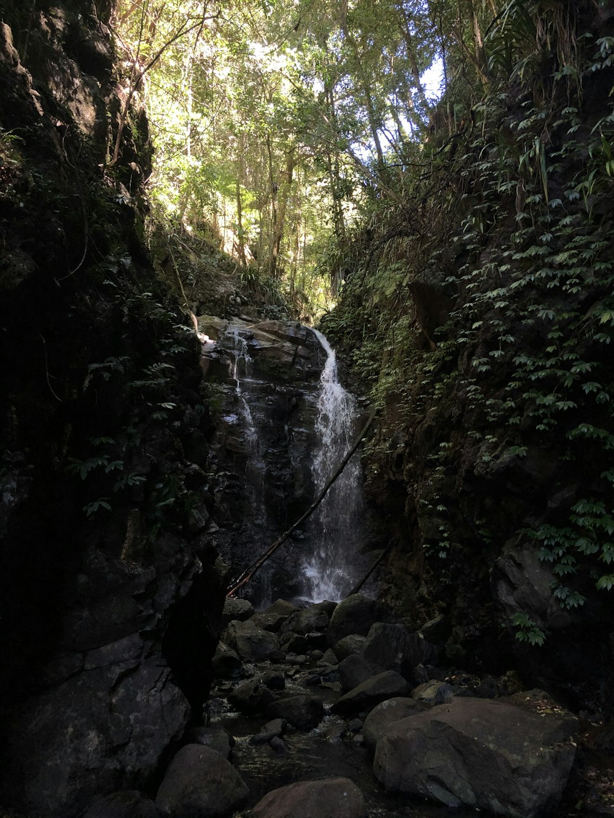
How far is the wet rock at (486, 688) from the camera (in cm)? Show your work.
Edge pixels: (475, 688), (500, 688)
Physical size ≈ 27.1 cm
Apparent size = 500 - 475 = 25 px
Focal length ≈ 510 px
Depth = focal length · physical size / apparent size = 510 · 27.1 / 25 = 552.8 cm
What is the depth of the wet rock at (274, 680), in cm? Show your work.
Edge pixels: (261, 680), (285, 680)
Physical size ≈ 30.8 cm
Apparent size = 285 - 261 = 24 px
Depth = focal length · physical size / apparent size = 510 · 30.8 / 24 = 654.5 cm
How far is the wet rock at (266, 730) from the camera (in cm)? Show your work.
Edge pixels: (251, 741), (286, 723)
Physical size ≈ 40.5 cm
Apparent size = √((286 - 251)² + (741 - 723)²) = 39 px
Depth = focal length · physical size / apparent size = 510 · 40.5 / 39 = 529.6 cm
